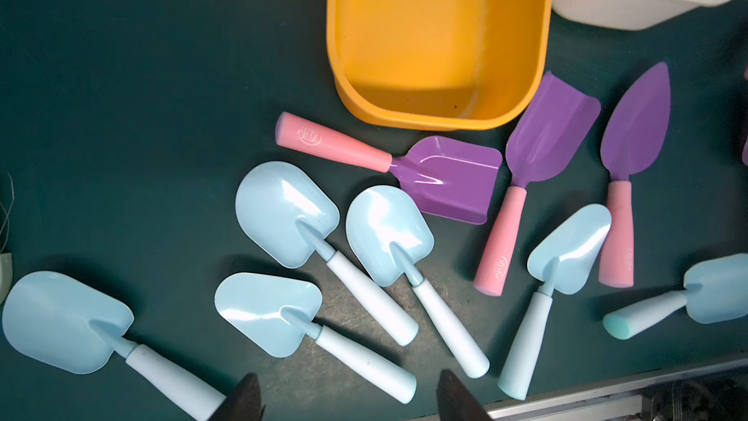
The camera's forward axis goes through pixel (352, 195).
**What would the camera-frame (x right, y down, z forward) coordinates of the light blue plastic shovel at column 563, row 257 be, in inches, if you shifted the origin to the gripper's fingertips?**
(8.9, -0.2, 7.8)

